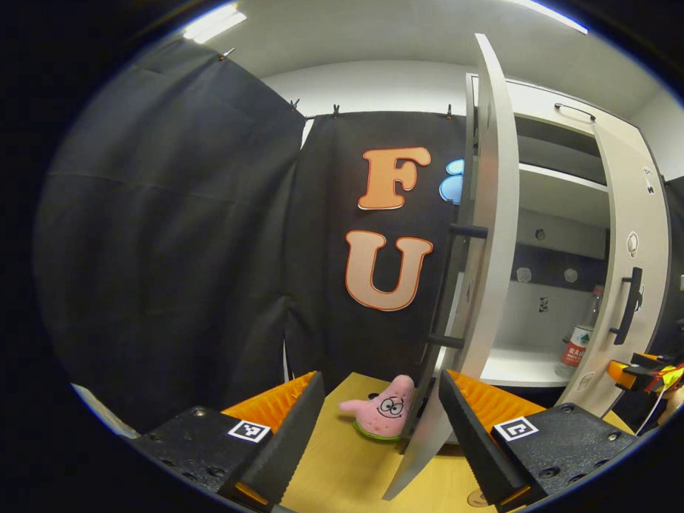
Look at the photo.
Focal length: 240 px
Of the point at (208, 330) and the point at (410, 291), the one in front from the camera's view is the point at (208, 330).
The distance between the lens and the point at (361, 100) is ninety-seven centimetres.
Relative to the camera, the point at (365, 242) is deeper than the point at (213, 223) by twenty-three centimetres.
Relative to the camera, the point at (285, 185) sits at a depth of ninety centimetres.
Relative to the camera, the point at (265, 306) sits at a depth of eighty-one centimetres.
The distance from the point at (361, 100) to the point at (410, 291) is one hundred nine centimetres.
